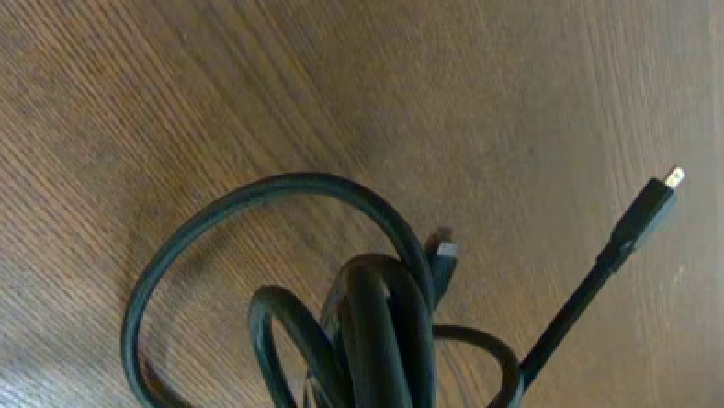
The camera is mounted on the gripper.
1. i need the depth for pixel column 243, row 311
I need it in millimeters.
It's about 245mm away.
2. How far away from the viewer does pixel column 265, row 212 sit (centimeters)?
It's 23.5cm away.
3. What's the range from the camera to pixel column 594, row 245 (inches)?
Approximately 14.3in.
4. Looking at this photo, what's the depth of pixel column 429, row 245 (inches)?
Close to 11.2in.
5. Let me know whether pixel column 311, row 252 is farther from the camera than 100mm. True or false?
true
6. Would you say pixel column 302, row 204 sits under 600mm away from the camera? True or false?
true
